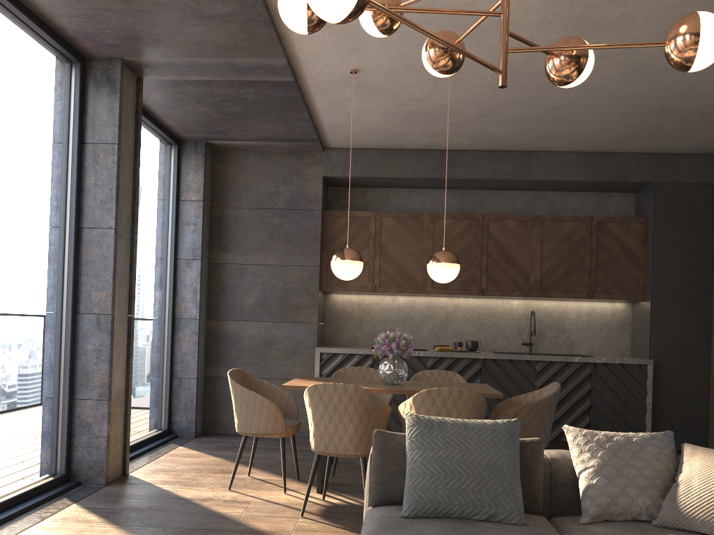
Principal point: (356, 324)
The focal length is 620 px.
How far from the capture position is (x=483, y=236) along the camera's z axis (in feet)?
21.3

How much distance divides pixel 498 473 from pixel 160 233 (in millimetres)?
4400

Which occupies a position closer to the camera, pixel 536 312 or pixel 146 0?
pixel 146 0

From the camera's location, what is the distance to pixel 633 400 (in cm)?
617

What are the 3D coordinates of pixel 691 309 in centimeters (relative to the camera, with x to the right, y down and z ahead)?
(337, -14, 621)

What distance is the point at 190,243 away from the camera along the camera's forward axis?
622 centimetres

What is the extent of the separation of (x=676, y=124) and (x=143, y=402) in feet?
17.6

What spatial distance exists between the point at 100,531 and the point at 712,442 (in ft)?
18.7

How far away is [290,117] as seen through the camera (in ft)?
17.8

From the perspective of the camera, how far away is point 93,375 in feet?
14.1

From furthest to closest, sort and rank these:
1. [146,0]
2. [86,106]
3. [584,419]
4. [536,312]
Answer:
1. [536,312]
2. [584,419]
3. [86,106]
4. [146,0]

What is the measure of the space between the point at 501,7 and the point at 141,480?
385 cm

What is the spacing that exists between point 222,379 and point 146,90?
294 cm

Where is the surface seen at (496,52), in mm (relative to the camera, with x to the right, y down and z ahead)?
(937, -1829, 4148)

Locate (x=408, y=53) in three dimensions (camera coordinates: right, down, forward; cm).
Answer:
(35, -185, 420)

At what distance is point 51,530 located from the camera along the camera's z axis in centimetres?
337

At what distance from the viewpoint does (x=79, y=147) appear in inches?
169

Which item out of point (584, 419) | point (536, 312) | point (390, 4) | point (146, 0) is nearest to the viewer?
point (390, 4)

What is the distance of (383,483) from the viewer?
2.81 metres

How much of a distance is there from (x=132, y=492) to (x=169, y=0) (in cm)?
310

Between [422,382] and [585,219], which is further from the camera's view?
[585,219]

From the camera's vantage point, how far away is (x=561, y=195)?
680cm
